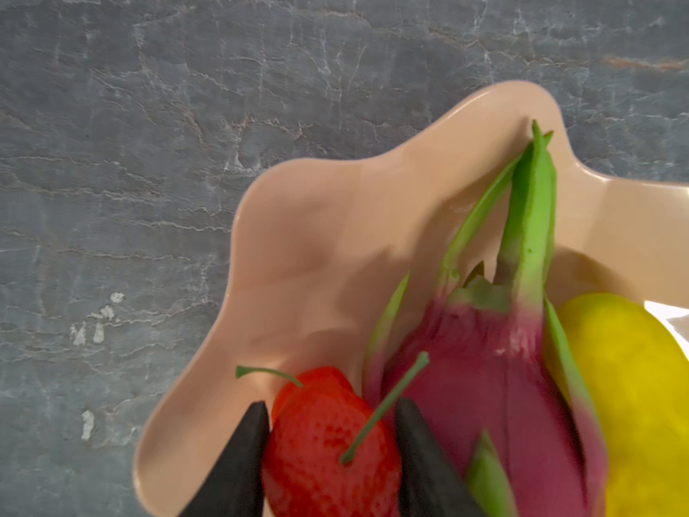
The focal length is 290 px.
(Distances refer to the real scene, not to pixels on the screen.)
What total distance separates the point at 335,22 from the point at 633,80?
0.186 meters

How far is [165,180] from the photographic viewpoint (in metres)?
0.155

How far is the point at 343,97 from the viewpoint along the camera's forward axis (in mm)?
167

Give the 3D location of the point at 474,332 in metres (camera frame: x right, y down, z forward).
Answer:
(0.050, 0.027, 0.117)

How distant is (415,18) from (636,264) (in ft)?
0.539

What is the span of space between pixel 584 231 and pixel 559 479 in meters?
0.102

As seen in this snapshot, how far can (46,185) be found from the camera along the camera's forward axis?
14.7cm

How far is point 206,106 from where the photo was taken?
15.7cm

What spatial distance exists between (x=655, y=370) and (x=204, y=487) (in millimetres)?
147

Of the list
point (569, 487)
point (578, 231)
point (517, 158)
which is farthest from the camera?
point (578, 231)

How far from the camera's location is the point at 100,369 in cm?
15.3

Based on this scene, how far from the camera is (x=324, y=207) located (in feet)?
0.387

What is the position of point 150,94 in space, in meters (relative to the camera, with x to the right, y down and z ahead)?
(-0.109, -0.086, 0.153)

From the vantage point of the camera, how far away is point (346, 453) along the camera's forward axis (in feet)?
0.231

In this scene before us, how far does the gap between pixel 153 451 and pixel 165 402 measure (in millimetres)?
15

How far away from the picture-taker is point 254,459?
0.244ft

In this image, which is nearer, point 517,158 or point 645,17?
point 517,158

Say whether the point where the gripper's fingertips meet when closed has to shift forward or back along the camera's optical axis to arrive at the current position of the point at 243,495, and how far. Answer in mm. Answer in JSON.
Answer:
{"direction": "back", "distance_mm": 28}

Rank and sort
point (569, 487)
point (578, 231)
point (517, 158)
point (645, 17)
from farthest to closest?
point (645, 17)
point (578, 231)
point (517, 158)
point (569, 487)

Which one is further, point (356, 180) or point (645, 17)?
point (645, 17)

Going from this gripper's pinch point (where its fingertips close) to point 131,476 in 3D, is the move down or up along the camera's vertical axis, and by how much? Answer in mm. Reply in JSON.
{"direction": "down", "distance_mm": 66}

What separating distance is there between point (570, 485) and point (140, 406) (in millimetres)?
194

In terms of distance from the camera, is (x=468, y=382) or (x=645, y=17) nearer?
(x=468, y=382)

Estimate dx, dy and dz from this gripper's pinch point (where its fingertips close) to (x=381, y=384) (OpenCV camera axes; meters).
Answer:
(0.023, 0.000, 0.030)

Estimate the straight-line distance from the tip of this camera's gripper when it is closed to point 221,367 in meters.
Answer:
0.046

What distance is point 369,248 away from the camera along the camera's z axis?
0.145 meters

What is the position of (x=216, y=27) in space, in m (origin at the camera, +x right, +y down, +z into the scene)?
(-0.073, -0.122, 0.157)
